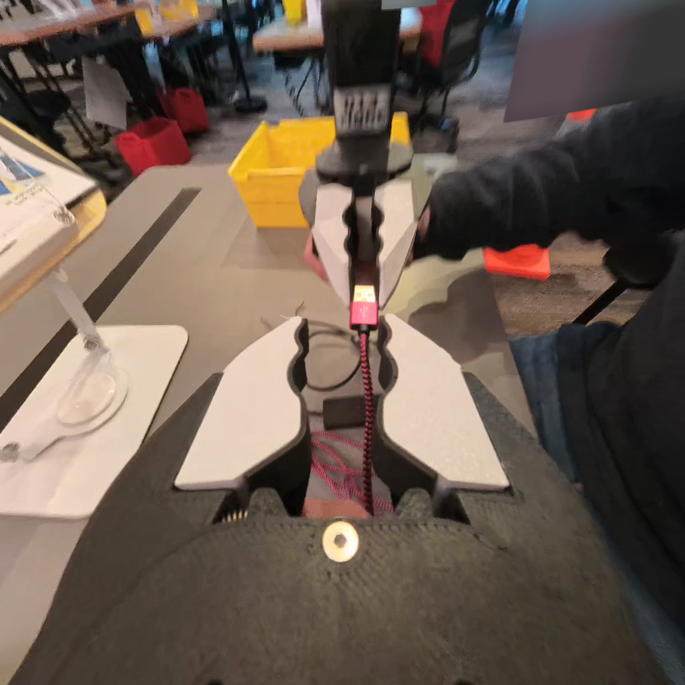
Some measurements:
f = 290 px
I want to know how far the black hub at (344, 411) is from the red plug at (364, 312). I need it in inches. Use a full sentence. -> A string stretched from the black hub at (344, 411) to the red plug at (364, 312) would measure 7.3 in.
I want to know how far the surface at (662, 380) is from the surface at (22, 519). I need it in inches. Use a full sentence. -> The direct distance between the surface at (662, 380) and the surface at (22, 519) works out to 22.5 in.
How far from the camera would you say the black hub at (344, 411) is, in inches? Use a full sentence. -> The black hub at (344, 411) has a depth from the camera of 12.2 in.
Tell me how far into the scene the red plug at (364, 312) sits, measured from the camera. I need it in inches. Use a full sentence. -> The red plug at (364, 312) is at a depth of 5.8 in.
